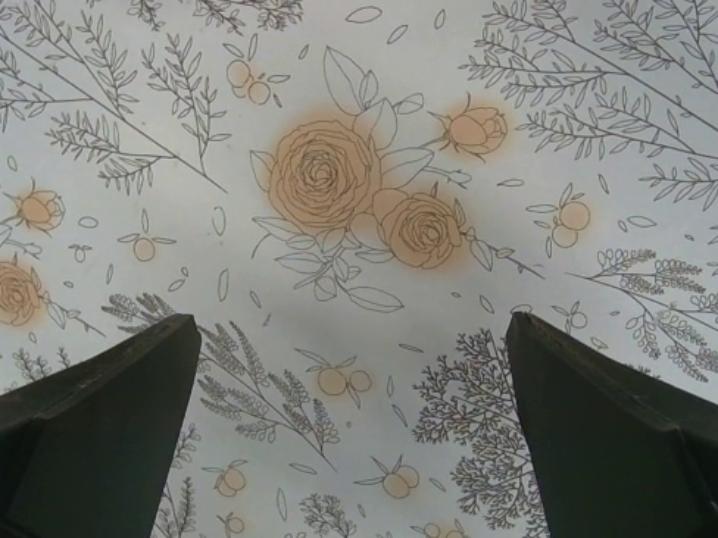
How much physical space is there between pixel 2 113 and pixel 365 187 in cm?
14.8

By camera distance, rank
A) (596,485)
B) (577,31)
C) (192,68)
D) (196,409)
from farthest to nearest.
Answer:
(196,409) → (192,68) → (577,31) → (596,485)

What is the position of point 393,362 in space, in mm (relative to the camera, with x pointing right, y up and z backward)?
(13, -35, -216)

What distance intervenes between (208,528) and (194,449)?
35mm

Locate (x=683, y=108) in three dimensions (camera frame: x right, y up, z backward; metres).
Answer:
(0.106, 0.052, -0.185)

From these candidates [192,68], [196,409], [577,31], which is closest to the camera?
[577,31]

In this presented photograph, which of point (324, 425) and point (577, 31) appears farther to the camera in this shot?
point (324, 425)

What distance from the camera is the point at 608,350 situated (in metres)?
0.203

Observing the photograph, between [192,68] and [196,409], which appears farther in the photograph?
[196,409]

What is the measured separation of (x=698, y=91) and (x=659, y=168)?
0.027 m

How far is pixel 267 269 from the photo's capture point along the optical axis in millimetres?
218

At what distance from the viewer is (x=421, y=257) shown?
0.681 ft

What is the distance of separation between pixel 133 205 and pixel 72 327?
0.191 ft

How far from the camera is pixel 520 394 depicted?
14.1 cm

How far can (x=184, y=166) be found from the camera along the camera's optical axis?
8.51 inches

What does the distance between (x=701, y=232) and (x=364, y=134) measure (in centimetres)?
11.8

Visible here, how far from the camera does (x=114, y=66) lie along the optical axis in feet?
0.702

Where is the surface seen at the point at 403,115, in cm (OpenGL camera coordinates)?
(1.6, 5.4, -20.0)

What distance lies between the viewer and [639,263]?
0.643 ft

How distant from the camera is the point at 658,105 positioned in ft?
0.612

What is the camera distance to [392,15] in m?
0.195

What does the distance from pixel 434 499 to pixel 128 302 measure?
142mm

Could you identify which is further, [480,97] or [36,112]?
[36,112]
